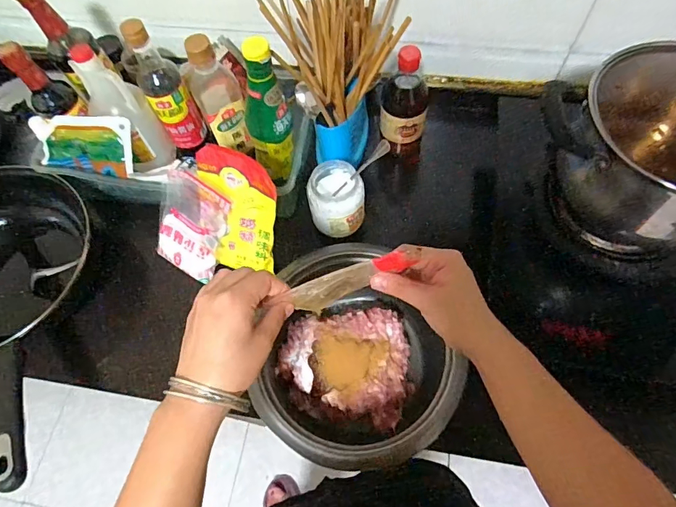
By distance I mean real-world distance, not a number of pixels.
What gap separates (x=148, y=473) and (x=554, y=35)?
78.6cm

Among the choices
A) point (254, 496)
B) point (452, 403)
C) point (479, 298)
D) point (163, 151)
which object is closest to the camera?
point (479, 298)

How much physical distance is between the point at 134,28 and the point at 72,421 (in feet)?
4.301

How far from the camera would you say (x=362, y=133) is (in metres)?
0.723

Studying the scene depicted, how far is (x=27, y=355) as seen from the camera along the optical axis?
0.573 meters

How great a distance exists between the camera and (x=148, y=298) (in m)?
0.762

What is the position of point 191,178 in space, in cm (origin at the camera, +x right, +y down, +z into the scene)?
(-21.0, -10.7, 61.3)

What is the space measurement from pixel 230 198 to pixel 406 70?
1.013 feet

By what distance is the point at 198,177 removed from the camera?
0.611 metres

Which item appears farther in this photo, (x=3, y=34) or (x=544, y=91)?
(x=3, y=34)

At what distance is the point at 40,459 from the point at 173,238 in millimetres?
1145

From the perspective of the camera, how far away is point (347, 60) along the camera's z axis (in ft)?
2.073

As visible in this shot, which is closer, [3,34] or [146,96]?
[146,96]

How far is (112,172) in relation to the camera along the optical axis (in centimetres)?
66.7

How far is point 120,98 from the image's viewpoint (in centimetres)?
62.6

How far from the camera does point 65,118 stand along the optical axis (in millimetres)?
625

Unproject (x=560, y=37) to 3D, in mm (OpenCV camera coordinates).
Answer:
(350, -340, 676)

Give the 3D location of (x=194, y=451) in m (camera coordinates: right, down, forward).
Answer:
(-0.098, 0.135, 0.292)

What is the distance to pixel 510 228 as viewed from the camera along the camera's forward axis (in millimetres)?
680

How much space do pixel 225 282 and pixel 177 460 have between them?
0.127 meters

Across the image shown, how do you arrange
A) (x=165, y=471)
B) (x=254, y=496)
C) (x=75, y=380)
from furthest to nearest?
(x=254, y=496)
(x=75, y=380)
(x=165, y=471)

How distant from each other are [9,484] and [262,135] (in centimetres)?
50.3

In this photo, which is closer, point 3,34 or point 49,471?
point 3,34
